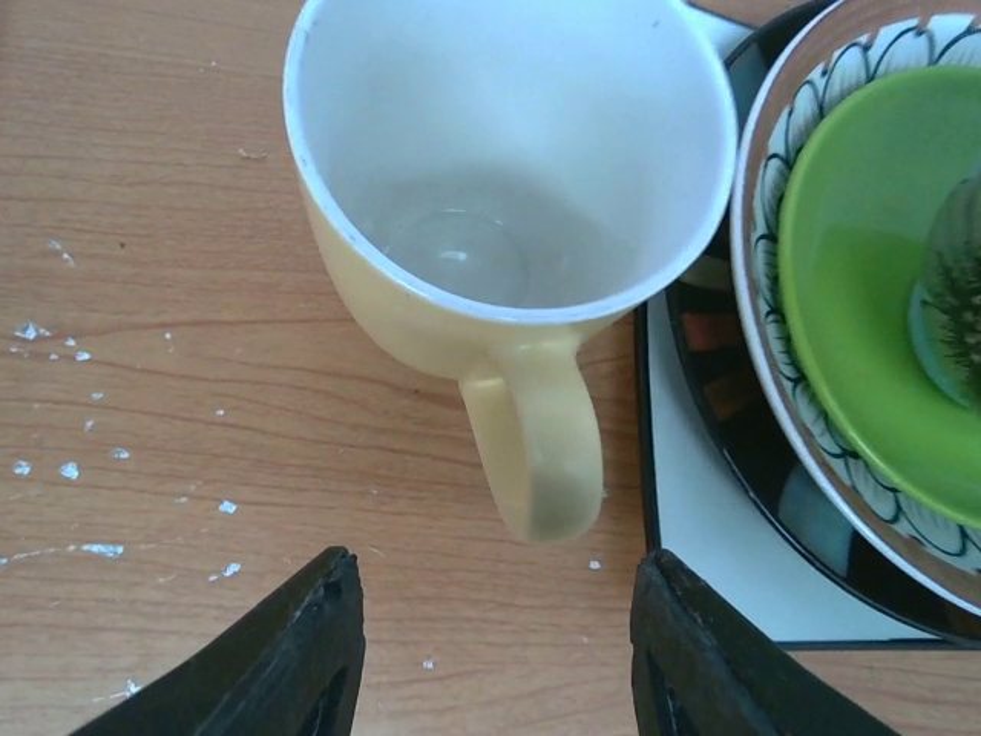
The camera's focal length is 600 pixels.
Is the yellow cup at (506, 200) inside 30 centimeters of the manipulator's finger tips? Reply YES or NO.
YES.
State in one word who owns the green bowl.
Unknown
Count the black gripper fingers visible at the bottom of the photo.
There are two black gripper fingers.
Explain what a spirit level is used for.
A spirit level is used to check whether a surface is perfectly horizontal or vertical.
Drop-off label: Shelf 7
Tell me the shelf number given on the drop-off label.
The drop-off label gives shelf 7.
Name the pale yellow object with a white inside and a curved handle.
It is a mug.
